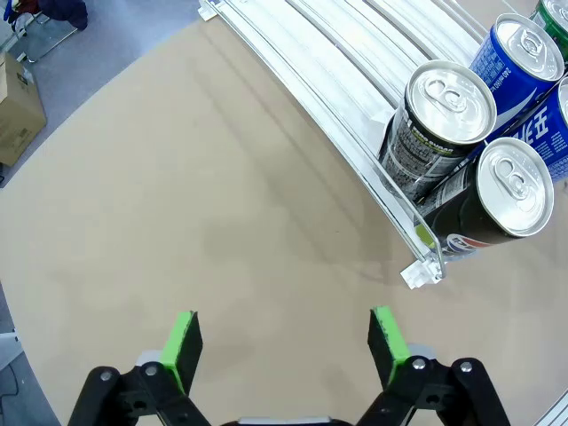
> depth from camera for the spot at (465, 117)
14.0 centimetres
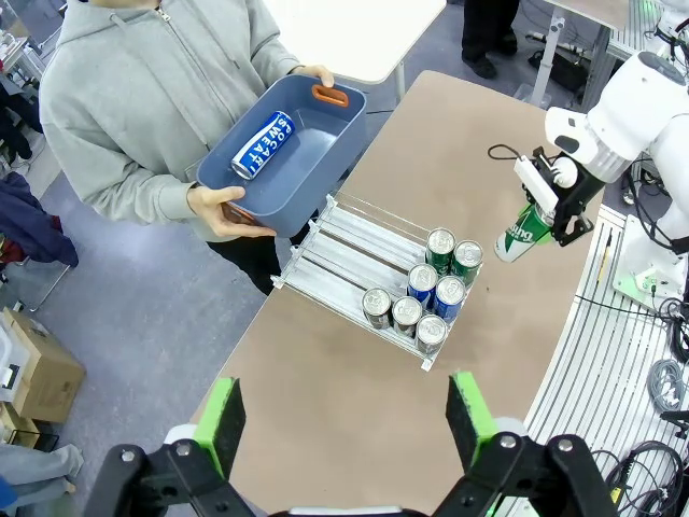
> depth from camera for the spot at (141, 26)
47.5 centimetres
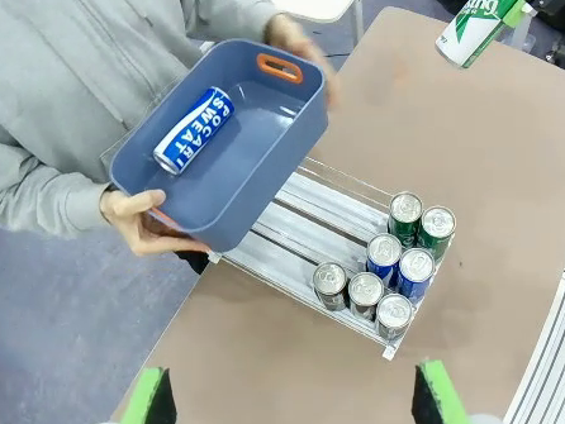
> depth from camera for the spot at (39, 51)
53.7 centimetres
